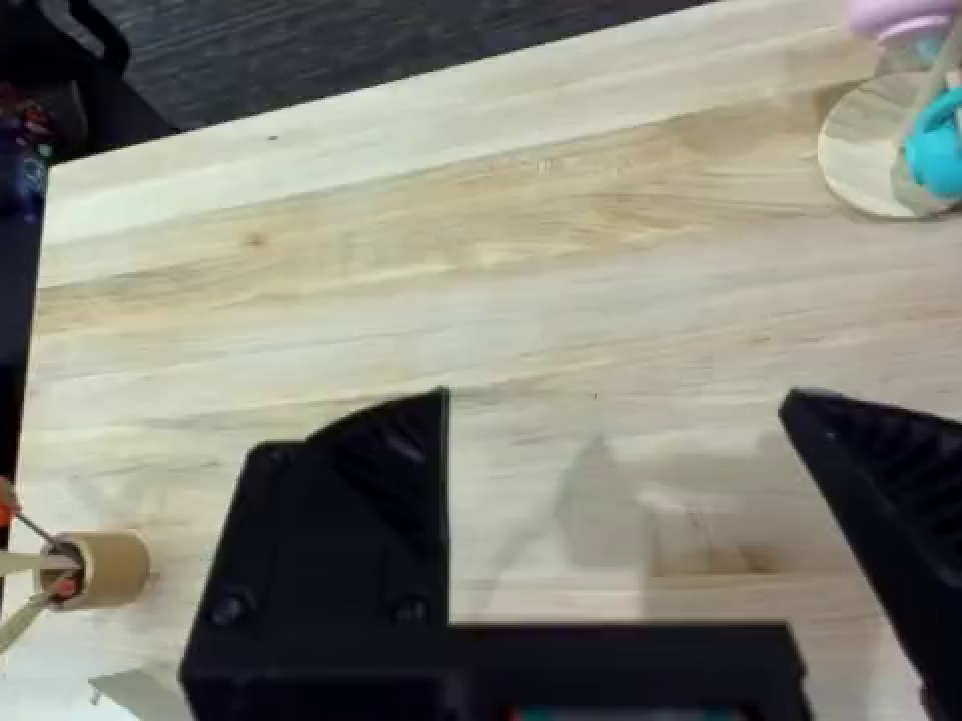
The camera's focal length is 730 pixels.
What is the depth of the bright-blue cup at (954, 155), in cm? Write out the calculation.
Actual span ~ 5.8 cm
Opposite edges: (947, 92), (959, 196)
Span in the image = sqrt((959 - 947)**2 + (196 - 92)**2) = 105 px
Distance = focal length * actual span / span in the image = 730 * 5.8 / 105 = 40.3 cm
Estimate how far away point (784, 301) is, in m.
0.476
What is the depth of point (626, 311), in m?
0.509
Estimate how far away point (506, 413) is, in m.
0.522
